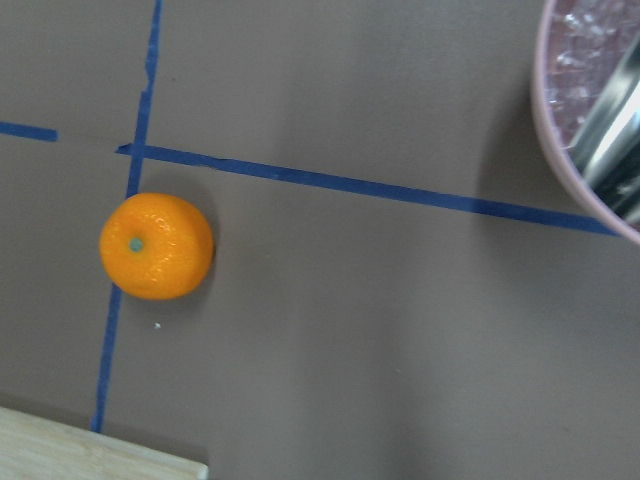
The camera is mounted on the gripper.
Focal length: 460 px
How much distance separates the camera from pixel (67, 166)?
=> 372 millimetres
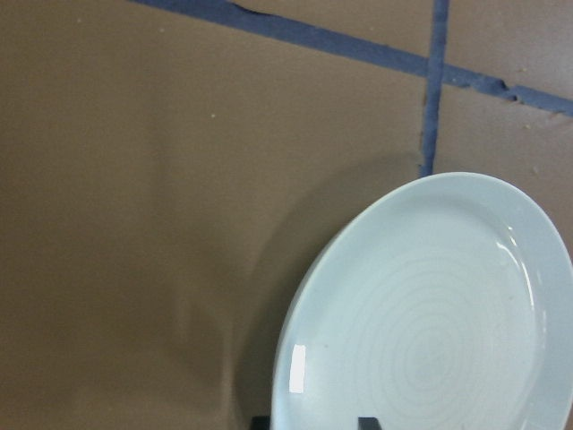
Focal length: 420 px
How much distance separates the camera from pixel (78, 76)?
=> 142 millimetres
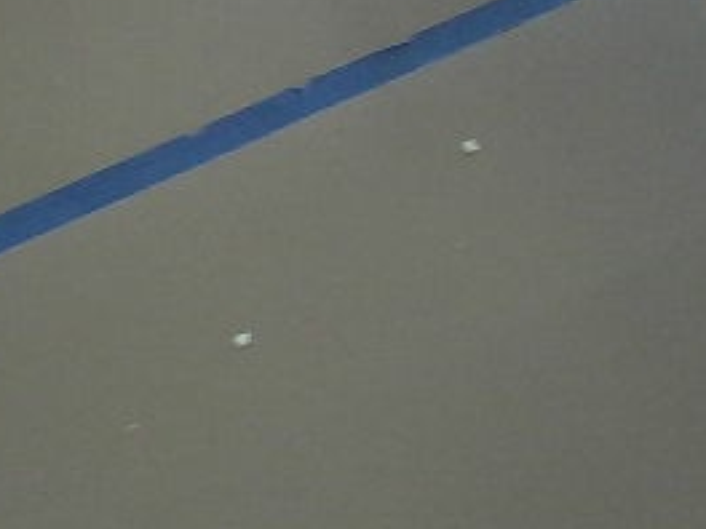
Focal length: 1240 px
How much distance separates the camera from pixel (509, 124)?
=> 355 millimetres
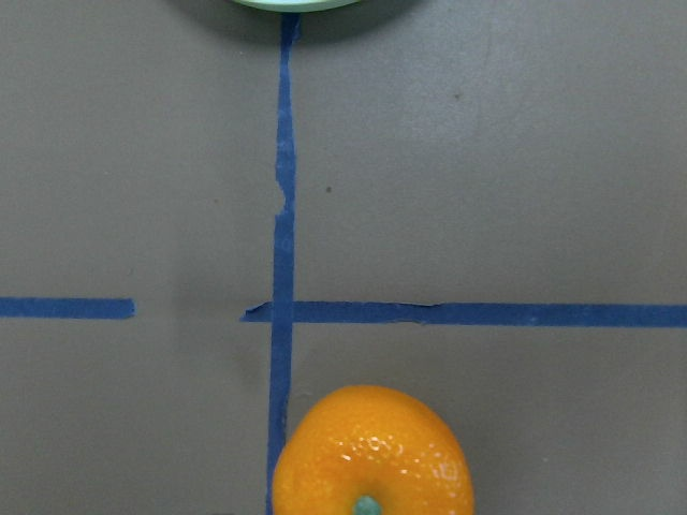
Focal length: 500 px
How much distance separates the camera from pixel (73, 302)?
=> 241 millimetres
